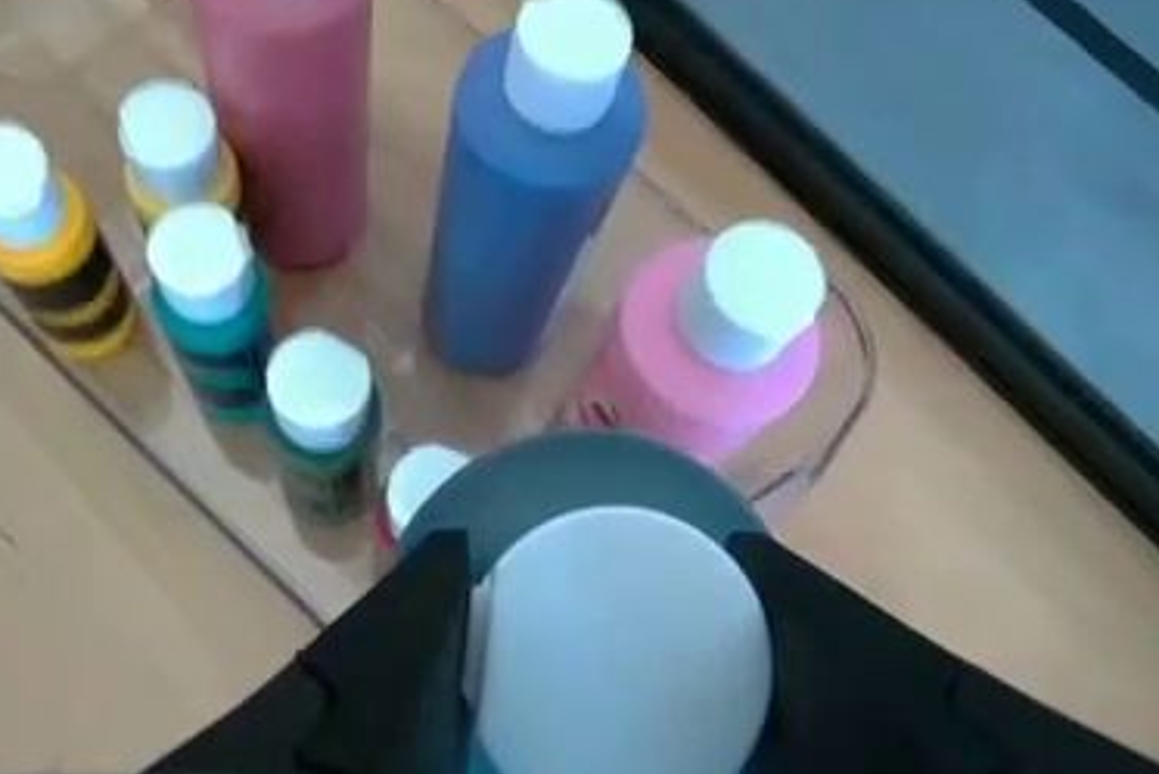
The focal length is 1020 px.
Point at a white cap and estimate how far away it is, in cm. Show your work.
Position in the image: (573, 26)
Opposite edges: (510, 46), (622, 70)
Span in the image = sqrt((622 - 510)**2 + (70 - 46)**2) = 115 px
Physical span ~ 2.6 cm
Distance = focal length * physical span / span in the image = 1020 * 2.6 / 115 = 23.1 cm
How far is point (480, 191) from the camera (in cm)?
26.4
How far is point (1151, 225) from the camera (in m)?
1.520
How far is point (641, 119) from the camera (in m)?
0.258
